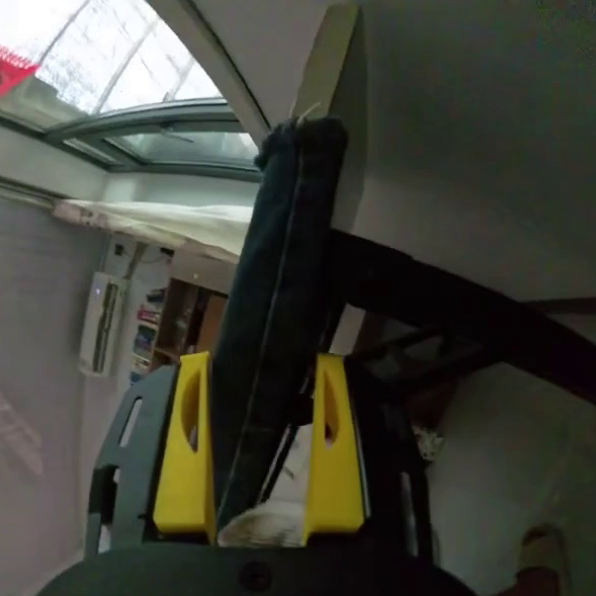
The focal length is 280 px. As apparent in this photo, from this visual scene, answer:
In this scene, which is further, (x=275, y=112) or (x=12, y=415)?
(x=12, y=415)

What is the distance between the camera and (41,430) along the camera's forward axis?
182.7 cm

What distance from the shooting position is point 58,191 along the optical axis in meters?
1.57

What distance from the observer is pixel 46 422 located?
1.88m

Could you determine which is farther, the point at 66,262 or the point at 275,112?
the point at 66,262

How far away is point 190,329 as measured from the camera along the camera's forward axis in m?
1.81

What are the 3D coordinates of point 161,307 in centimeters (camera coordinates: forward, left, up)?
(188.3, 96.8, -3.8)

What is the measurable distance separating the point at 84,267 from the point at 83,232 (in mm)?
323

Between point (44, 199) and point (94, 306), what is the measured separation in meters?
0.99

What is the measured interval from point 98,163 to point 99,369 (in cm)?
176.6

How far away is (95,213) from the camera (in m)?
1.49

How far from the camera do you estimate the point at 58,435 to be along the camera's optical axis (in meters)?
2.04

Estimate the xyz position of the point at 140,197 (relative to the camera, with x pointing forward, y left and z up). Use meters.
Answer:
(1.850, 1.116, 0.781)

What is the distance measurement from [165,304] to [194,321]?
0.894 ft

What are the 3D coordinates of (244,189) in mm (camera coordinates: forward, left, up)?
(1659, 305, 658)

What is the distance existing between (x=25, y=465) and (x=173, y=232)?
2.78 meters

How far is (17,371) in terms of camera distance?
1.56 m

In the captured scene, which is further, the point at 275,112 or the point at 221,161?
the point at 221,161

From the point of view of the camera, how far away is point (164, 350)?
1865 mm

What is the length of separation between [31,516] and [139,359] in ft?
8.27

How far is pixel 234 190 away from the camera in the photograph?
65.98 inches
